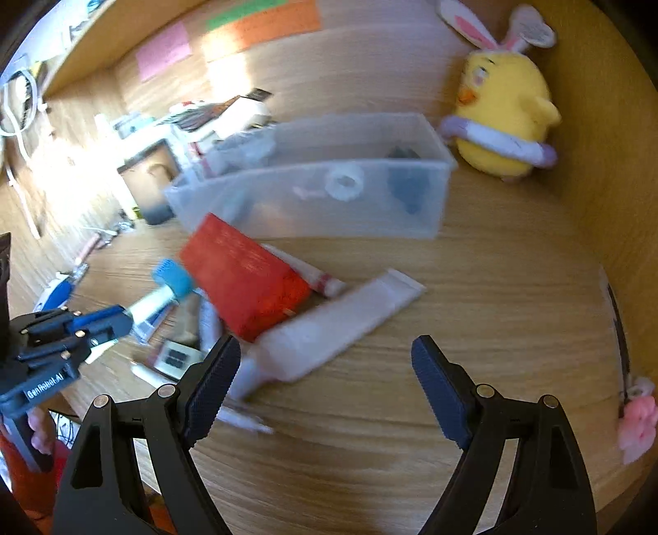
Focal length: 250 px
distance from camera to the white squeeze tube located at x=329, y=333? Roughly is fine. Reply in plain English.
The camera is 15 cm from the white squeeze tube located at x=329, y=333.
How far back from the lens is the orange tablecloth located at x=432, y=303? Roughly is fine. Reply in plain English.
I can't tell, because I don't see any orange tablecloth.
